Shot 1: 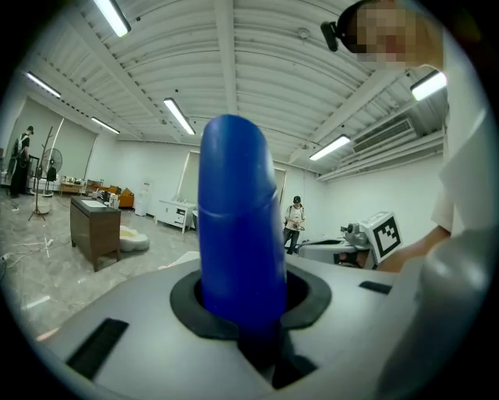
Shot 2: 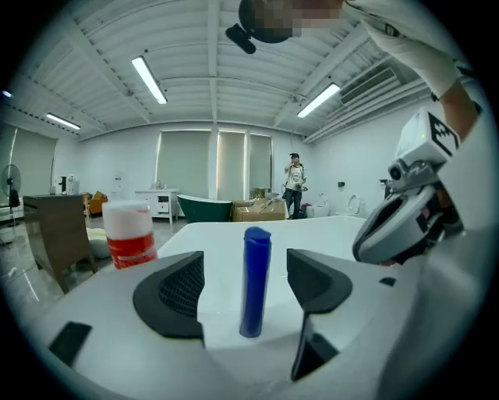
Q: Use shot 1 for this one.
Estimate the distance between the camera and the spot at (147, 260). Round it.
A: ~1.4 metres.
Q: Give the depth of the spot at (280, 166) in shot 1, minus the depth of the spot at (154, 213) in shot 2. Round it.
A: 1.5 metres.
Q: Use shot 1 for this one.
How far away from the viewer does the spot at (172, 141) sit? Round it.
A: ~3.5 metres.
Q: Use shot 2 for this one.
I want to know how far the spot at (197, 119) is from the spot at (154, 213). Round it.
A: ~2.7 metres.
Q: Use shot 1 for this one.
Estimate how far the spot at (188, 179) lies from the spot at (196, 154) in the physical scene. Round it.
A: ~0.9 metres.
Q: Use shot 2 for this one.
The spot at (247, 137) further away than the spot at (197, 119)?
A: Yes.
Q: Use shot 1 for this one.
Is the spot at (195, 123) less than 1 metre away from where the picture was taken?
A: No.
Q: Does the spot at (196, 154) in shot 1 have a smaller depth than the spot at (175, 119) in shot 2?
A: No.
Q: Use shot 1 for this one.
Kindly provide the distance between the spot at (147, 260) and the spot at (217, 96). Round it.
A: ~3.1 metres.
